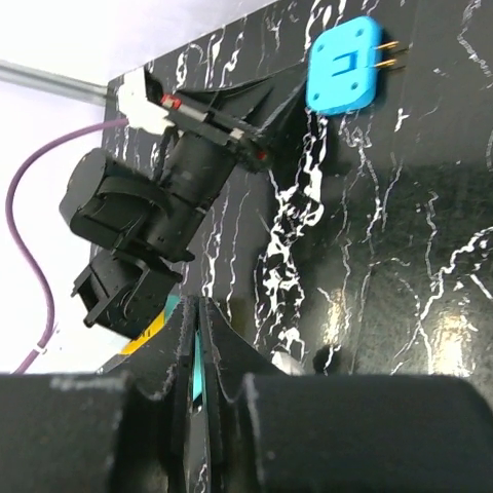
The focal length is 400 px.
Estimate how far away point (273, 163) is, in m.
0.389
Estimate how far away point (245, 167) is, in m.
0.369
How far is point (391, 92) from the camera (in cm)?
29.3
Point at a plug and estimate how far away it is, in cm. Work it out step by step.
Location: (344, 67)
Edges: (342, 113), (348, 21)
Span in pixels = √((348 - 342)² + (113 - 21)²) = 92 px
Physical span ≈ 6.9 cm
Depth = focal length × physical span / span in pixels = 400 × 6.9 / 92 = 30.0 cm
